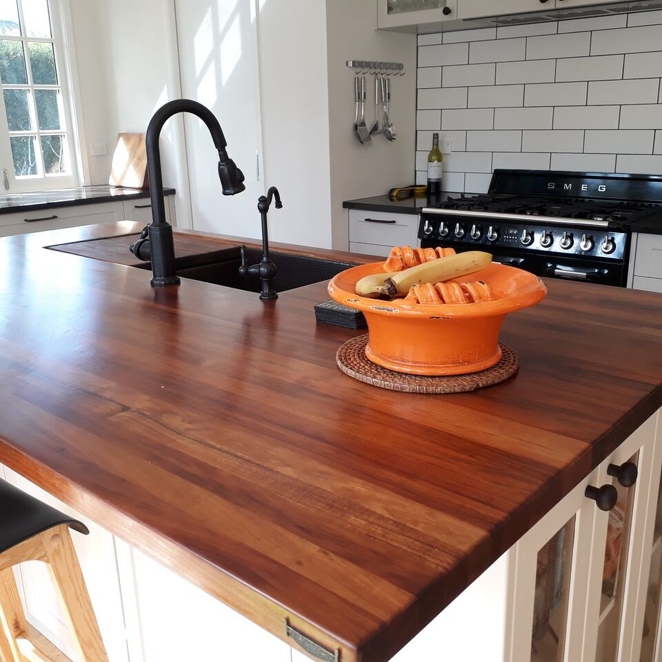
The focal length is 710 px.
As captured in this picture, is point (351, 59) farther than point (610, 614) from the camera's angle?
Yes

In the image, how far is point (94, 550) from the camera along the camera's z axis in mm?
1394

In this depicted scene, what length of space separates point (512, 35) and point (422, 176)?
852mm

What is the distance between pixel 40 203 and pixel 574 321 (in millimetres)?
3128

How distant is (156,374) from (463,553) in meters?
0.68

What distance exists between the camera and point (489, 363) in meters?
1.13

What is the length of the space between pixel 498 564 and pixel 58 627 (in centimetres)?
123

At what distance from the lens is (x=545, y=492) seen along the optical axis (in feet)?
2.62

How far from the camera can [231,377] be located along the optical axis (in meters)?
1.16

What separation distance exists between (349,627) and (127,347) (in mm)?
884

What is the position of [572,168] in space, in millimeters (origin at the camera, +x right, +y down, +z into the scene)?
(1182, -797, 3479)

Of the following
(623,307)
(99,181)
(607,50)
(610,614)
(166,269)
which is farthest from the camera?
(99,181)

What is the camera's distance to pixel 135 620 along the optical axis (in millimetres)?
1316

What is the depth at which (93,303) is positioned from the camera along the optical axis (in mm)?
1691

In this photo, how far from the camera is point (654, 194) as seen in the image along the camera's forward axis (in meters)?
3.21

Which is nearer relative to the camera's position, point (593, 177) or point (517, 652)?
point (517, 652)

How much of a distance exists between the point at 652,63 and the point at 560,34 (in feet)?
1.49

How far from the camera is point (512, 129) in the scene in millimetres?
3609

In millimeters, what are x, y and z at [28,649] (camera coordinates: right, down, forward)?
(-560, 590, 1312)

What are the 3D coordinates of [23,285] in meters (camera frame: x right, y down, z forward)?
(-0.82, -0.12, 1.89)

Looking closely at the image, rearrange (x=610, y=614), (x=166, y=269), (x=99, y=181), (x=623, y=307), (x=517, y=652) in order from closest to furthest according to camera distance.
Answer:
(x=517, y=652)
(x=610, y=614)
(x=623, y=307)
(x=166, y=269)
(x=99, y=181)

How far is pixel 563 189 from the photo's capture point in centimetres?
349

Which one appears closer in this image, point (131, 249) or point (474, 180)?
point (131, 249)
